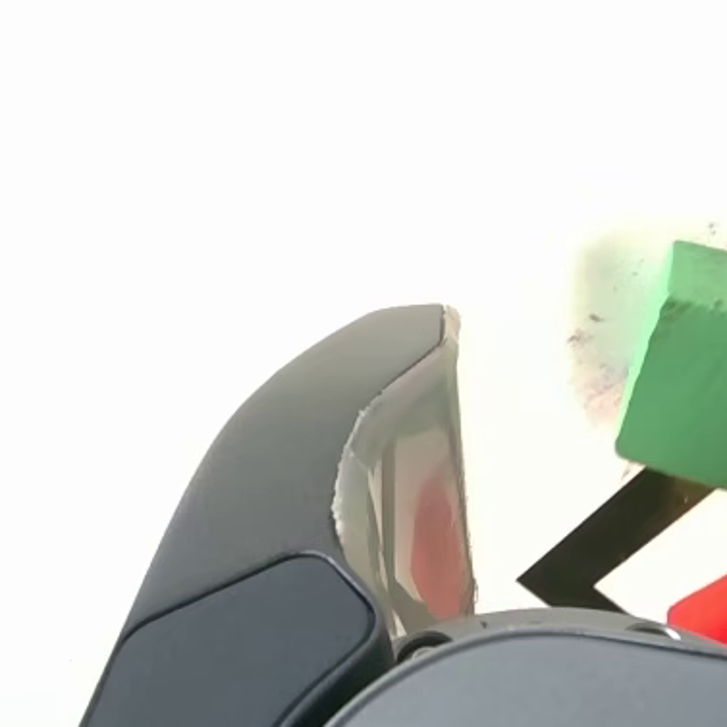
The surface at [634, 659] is 141 millimetres above the table.
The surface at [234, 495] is 128 millimetres above the table.
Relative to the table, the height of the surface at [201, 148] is 0 millimetres.
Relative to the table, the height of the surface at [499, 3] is 0 millimetres.
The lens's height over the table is 185 millimetres.
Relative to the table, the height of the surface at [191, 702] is 150 millimetres.
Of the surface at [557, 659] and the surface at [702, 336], the surface at [702, 336] is lower.
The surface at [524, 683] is 145 millimetres above the table.
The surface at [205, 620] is 143 millimetres above the table.
